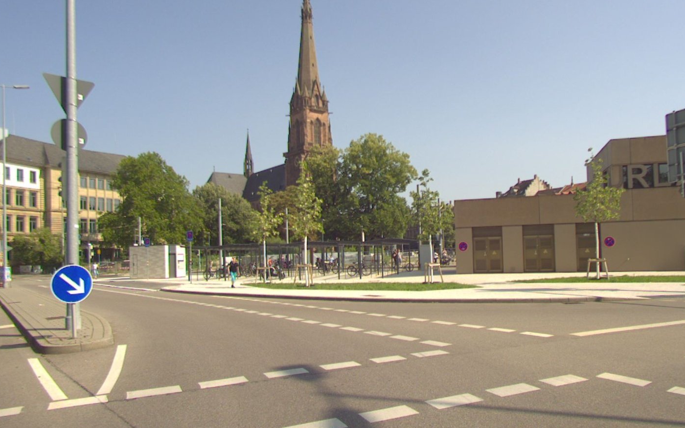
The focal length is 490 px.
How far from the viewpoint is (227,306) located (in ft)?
48.2

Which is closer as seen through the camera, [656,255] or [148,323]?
[148,323]

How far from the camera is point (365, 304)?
1451cm

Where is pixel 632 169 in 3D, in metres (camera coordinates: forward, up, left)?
(27.38, 2.47, -16.77)

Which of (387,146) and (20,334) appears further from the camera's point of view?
(387,146)

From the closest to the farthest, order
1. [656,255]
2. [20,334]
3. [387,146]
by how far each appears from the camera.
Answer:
[20,334], [656,255], [387,146]

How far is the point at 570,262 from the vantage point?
2782 centimetres

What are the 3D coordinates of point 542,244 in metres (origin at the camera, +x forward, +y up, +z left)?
(28.75, -1.78, -12.11)

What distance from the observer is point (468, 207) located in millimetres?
29951

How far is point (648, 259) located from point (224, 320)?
2524cm

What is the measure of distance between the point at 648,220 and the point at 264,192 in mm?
22083

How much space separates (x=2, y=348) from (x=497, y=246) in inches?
1029

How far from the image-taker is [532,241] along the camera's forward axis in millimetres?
28931

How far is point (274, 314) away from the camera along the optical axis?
1177 centimetres

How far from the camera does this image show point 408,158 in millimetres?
79694

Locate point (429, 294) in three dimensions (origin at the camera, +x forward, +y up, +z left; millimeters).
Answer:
(16955, -2768, -3069)

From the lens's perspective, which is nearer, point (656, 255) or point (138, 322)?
point (138, 322)

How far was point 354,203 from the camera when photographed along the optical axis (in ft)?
245

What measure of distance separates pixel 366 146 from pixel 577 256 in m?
51.1

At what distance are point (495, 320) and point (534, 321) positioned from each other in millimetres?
727

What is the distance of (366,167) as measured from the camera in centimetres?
7665

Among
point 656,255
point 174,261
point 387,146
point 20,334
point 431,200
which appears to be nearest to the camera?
point 20,334

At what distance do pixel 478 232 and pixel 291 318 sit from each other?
70.0 feet
